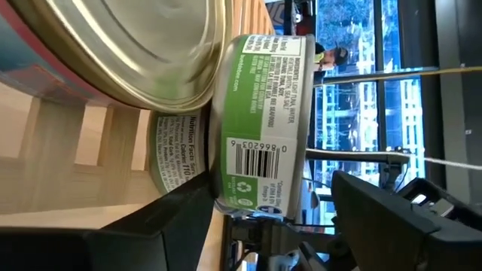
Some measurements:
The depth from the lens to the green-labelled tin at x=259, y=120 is 3.4 inches.
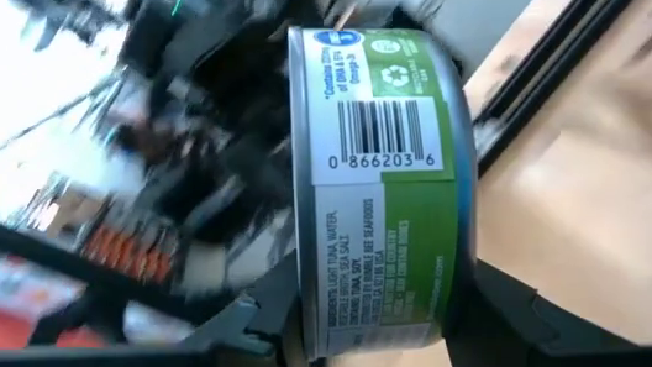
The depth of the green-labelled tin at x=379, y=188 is 2.9 inches.
